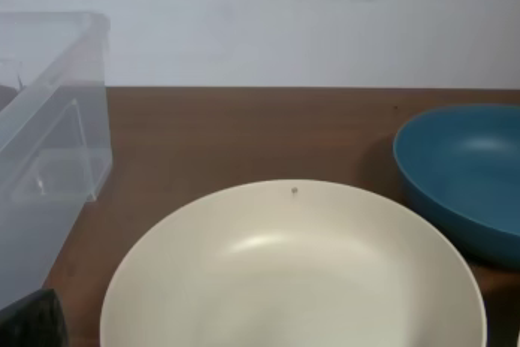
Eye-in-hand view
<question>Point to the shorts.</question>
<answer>no shorts in view</answer>
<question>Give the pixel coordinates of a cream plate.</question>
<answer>(295,296)</answer>
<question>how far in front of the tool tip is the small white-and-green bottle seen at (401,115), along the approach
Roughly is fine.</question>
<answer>no small white-and-green bottle visible</answer>
